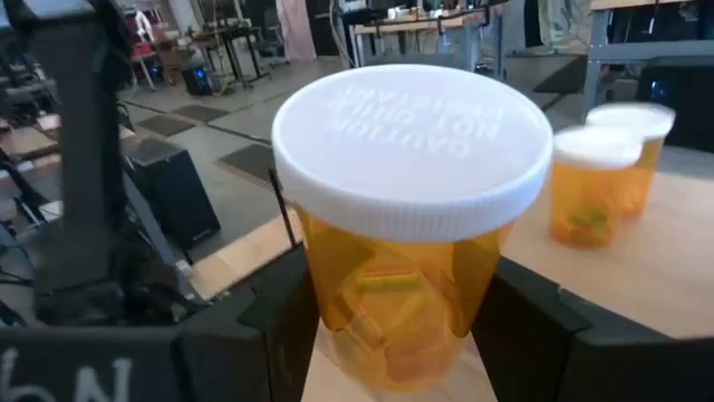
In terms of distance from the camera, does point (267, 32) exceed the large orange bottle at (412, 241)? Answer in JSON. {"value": true}
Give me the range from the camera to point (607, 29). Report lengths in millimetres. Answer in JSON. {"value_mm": 2437}
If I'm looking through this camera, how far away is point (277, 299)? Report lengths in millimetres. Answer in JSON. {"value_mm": 71}
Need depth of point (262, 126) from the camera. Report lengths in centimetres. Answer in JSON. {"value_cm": 368.5}
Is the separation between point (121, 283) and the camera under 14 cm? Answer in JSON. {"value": false}
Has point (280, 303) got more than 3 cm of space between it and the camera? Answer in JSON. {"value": true}
